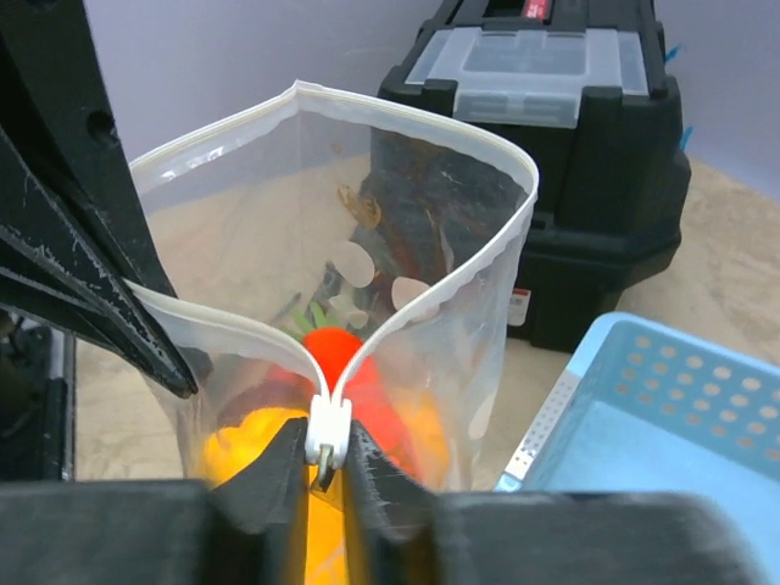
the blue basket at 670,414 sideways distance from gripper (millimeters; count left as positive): -230
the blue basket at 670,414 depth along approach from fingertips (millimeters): 121
